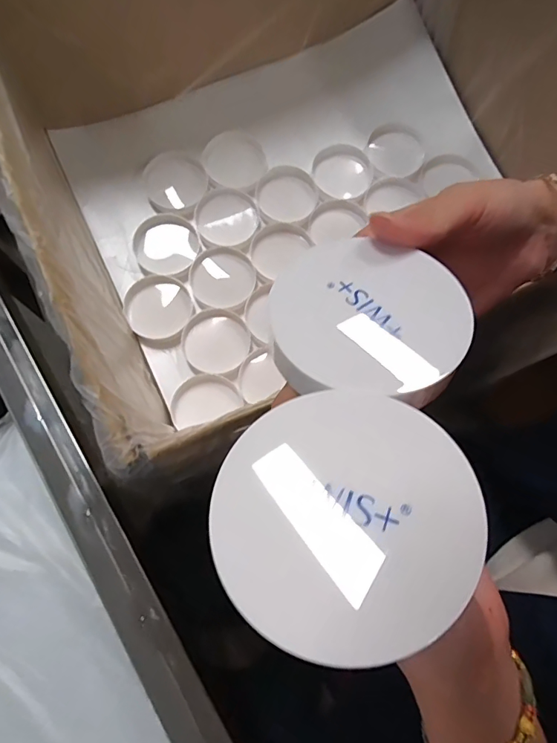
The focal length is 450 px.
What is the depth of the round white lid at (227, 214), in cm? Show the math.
Endpoints: (194, 218), (260, 218)
Physical size: about 8.0 cm
Size in pixels = 260 - 194 = 66 px
Depth = focal length * physical size / size in pixels = 450 * 8.0 / 66 = 54.5 cm
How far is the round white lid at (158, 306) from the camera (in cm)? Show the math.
Endpoints: (123, 310), (194, 310)
Physical size: about 8.2 cm
Size in pixels = 194 - 123 = 71 px
Depth = focal length * physical size / size in pixels = 450 * 8.2 / 71 = 52.0 cm
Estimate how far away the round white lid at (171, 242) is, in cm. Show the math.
Endpoints: (132, 246), (200, 246)
Physical size: about 8.2 cm
Size in pixels = 200 - 132 = 68 px
Depth = focal length * physical size / size in pixels = 450 * 8.2 / 68 = 54.3 cm
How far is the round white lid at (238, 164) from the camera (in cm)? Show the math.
Endpoints: (201, 161), (266, 161)
Physical size: about 8.3 cm
Size in pixels = 266 - 201 = 65 px
Depth = focal length * physical size / size in pixels = 450 * 8.3 / 65 = 57.5 cm
